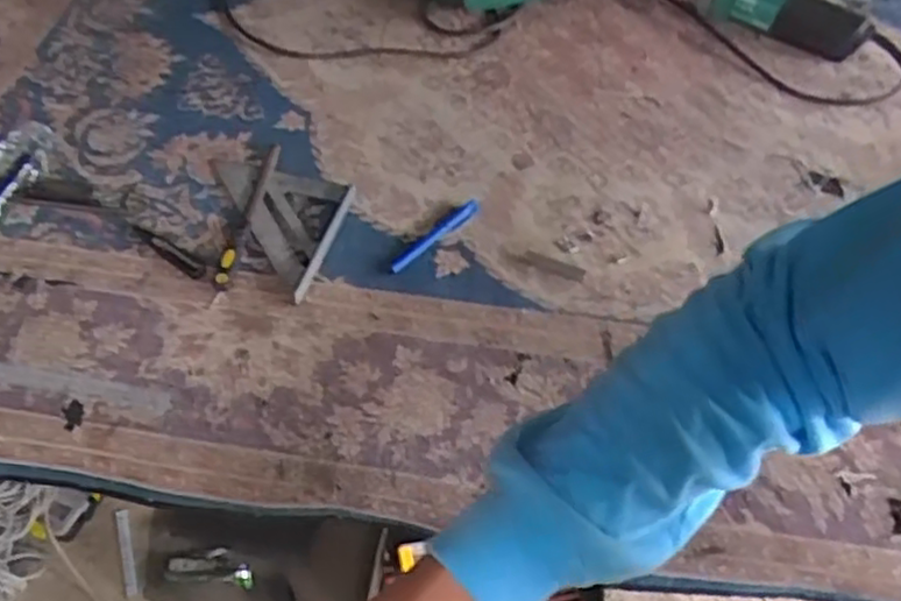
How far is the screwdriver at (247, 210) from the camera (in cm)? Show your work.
Edge pixels: (275, 145), (216, 288)
Real span across the line of sight ≈ 17.1 cm
Span in the image = √((275 − 216)² + (288 − 145)²) = 155 px
Focal length ≈ 800 px
Depth = focal length × real span / span in the image = 800 × 17.1 / 155 = 88.3 cm
